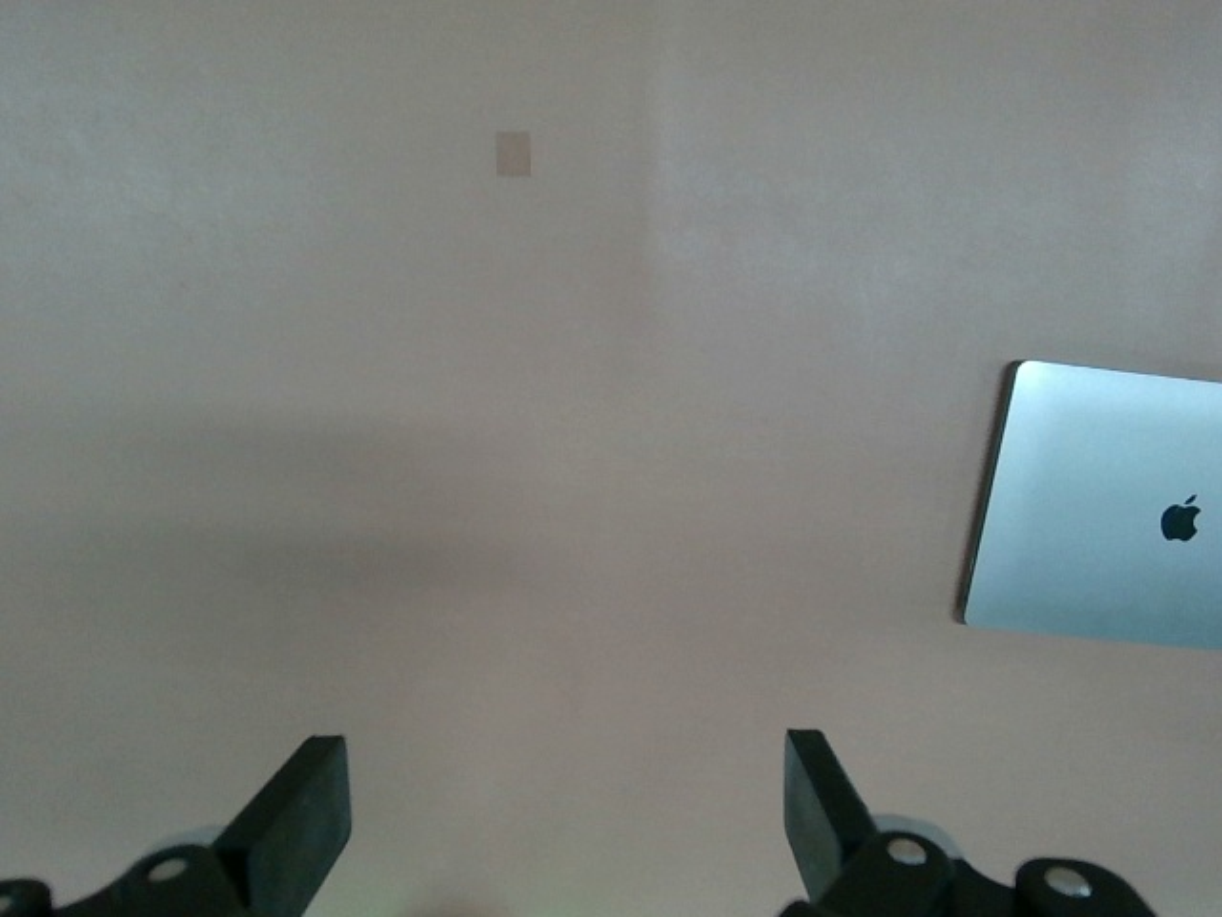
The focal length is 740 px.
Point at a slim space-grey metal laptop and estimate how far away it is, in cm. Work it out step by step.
Position in the image: (1100, 497)
Endpoints: (1090, 635), (1115, 370)
Span in the image = sqrt((1115 - 1090)^2 + (635 - 370)^2) = 266 px
Real span: about 21.0 cm
Depth = focal length * real span / span in the image = 740 * 21.0 / 266 = 58.4 cm
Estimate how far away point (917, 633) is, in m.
0.591
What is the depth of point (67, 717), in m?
0.585
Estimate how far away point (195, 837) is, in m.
0.608
